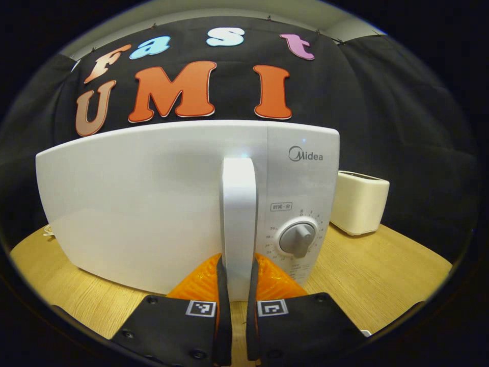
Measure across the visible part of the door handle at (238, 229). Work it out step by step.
True span ≈ 2.3 cm
Opposite edges: (221, 229), (255, 229)
Apparent span = 255 − 221 = 34 px
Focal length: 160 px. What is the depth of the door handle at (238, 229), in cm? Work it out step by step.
Distance from the camera = focal length × true span / apparent span = 160 × 2.3 / 34 = 10.8 cm
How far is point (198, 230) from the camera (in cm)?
13.5
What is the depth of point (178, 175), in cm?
12.2
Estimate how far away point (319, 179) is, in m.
0.13
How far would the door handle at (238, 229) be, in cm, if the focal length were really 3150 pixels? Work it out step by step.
Distance from the camera = focal length × true span / apparent span = 3150 × 2.3 / 34 = 213.1 cm
